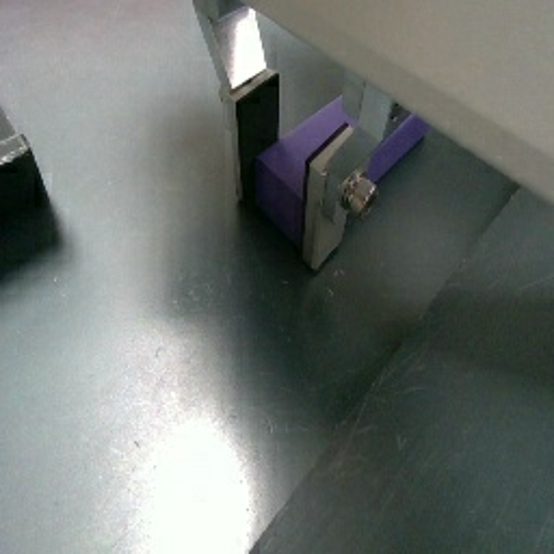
**The spot at pixel (485, 258) farther than the spot at pixel (466, 457) by? Use metres. No need to be exact.**
roughly 0.05 metres

**The spot at pixel (42, 275) vs the spot at pixel (487, 410): is the first one farther from the camera?**
yes

**Which is the closer of the two, the spot at pixel (202, 42) or the spot at pixel (442, 451)?**
the spot at pixel (442, 451)

**depth from camera for the spot at pixel (24, 252)
Use metres. No need to be exact.**
roughly 0.14 metres

